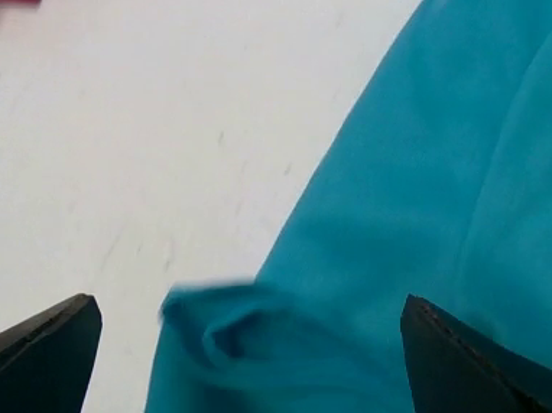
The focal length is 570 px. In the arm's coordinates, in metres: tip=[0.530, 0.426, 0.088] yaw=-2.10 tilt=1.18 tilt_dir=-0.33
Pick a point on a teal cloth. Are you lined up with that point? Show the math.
Teal cloth: at (528, 171)
Going straight down, the gripper lands at: (314, 328)
Error right in the image ≈ 0.070 m
Error up in the image ≈ 0.047 m
Image right, in the arm's axes = (cos(yaw), sin(yaw)) = (cos(-2.10), sin(-2.10)) = (-0.505, -0.863)
Image up, in the arm's axes = (-sin(yaw), cos(yaw)) = (0.863, -0.505)
Move = error right × image right + error up × image up = 0.070 × (-0.505, -0.863) + 0.047 × (0.863, -0.505) = (0.005, -0.084) m
New position = tip + move = (0.530, 0.426) + (0.005, -0.084) = (0.535, 0.342) m
Length of the move = √(0.005² + (-0.084)²) = 0.084 m
Lined up (within 0.02 m)? 0.084 ≥ 0.02, so no
